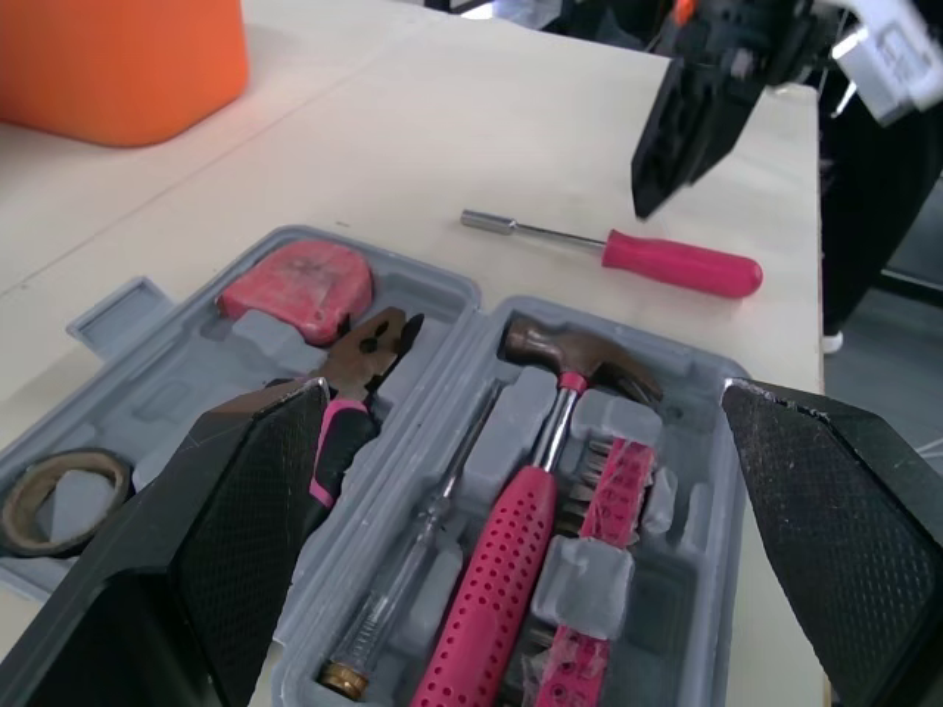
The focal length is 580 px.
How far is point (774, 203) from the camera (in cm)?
41.3
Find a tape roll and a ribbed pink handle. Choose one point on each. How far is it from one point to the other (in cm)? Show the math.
Tape roll: pixel (21, 536), depth: about 19.0 cm
Ribbed pink handle: pixel (482, 625), depth: about 17.7 cm
Gap in the image plane: about 15.6 cm
Depth gap = 19.0 - 17.7 = 1.3 cm
Distance = sqrt(gap in the image plane^2 + depth gap^2) = sqrt(15.6^2 + 1.3^2) = 15.7 cm
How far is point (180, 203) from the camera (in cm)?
35.4
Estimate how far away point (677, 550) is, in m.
0.207
